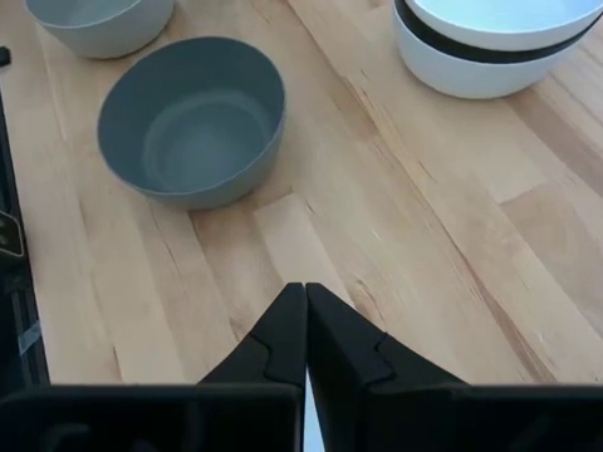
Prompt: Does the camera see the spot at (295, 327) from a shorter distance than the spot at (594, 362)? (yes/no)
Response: yes

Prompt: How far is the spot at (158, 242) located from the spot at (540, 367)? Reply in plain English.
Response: My estimate is 11.8 in.

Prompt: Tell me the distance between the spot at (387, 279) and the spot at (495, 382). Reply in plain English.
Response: approx 3.9 in

